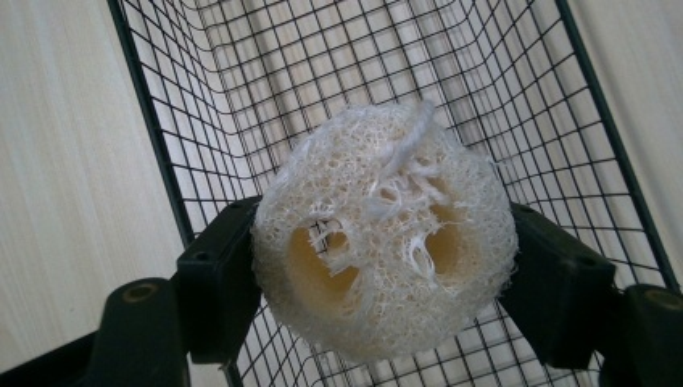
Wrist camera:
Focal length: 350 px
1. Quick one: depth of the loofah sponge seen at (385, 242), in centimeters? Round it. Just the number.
7
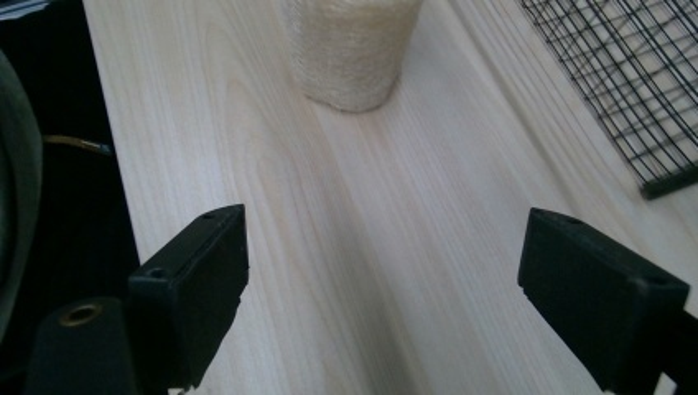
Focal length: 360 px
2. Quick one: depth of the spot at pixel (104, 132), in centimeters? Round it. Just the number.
33
